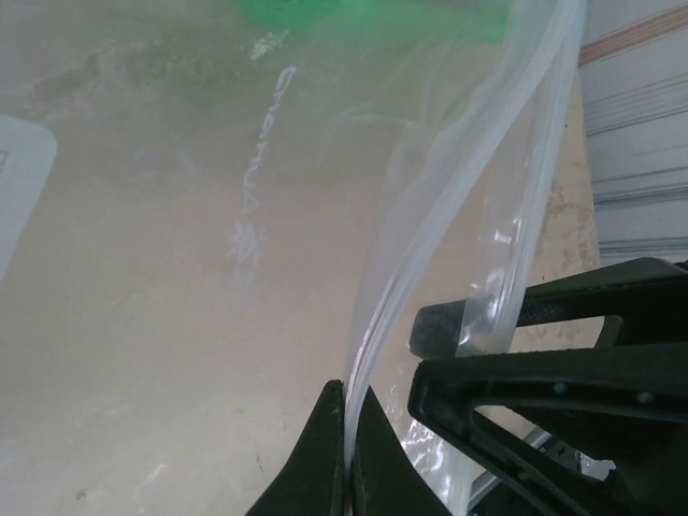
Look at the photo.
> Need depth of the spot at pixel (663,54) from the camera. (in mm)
558 mm.
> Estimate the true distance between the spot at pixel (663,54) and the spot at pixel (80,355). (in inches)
They're about 29.0 in apart.
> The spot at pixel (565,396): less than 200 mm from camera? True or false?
True
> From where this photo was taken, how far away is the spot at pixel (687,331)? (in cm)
Close to 13.5 cm.
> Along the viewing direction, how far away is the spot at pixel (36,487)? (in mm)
The spot at pixel (36,487) sits about 191 mm away.
